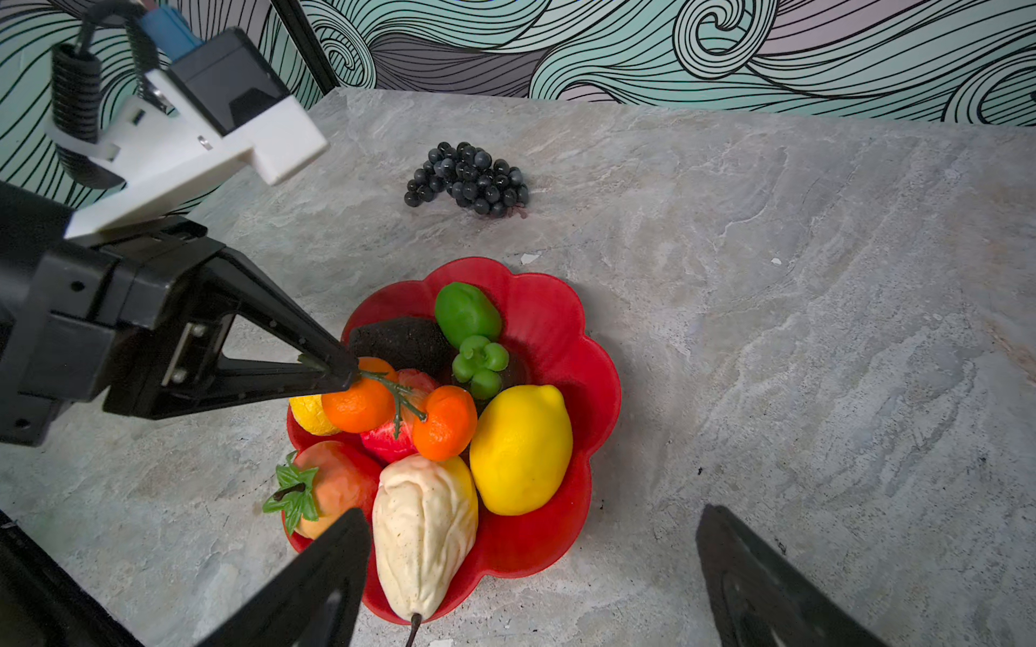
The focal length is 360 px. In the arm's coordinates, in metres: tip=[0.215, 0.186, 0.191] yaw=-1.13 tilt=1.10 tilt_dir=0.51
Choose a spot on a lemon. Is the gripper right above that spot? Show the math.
Lemon: pixel (523, 436)
Where the gripper would land: (568, 569)
Offset right in the image ≈ -0.019 m
Offset up in the image ≈ 0.060 m
Image right, in the arm's axes = (cos(yaw), sin(yaw)) = (cos(-1.13), sin(-1.13)) = (0.427, -0.904)
Image up, in the arm's axes = (-sin(yaw), cos(yaw)) = (0.904, 0.427)
Move = offset right * image right + offset up * image up = -0.019 * (0.427, -0.904) + 0.060 * (0.904, 0.427) = (0.046, 0.043) m
New position = tip + move = (0.215, 0.186) + (0.046, 0.043) = (0.261, 0.229) m
Length of the move = sqrt(0.046^2 + 0.043^2) = 0.063 m
Lined up (within 0.02 m)? 0.063 >= 0.02, so no
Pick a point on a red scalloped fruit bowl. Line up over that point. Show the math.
Red scalloped fruit bowl: pixel (519, 544)
Where the gripper would land: (568, 569)
Offset right in the image ≈ -0.027 m
Offset up in the image ≈ 0.011 m
Image right, in the arm's axes = (cos(yaw), sin(yaw)) = (cos(-1.13), sin(-1.13)) = (0.427, -0.904)
Image up, in the arm's axes = (-sin(yaw), cos(yaw)) = (0.904, 0.427)
Move = offset right * image right + offset up * image up = -0.027 * (0.427, -0.904) + 0.011 * (0.904, 0.427) = (-0.002, 0.029) m
New position = tip + move = (0.215, 0.186) + (-0.002, 0.029) = (0.213, 0.215) m
Length of the move = sqrt((-0.002)^2 + 0.029^2) = 0.029 m
Already lined up (within 0.02 m)? 0.029 >= 0.02, so no
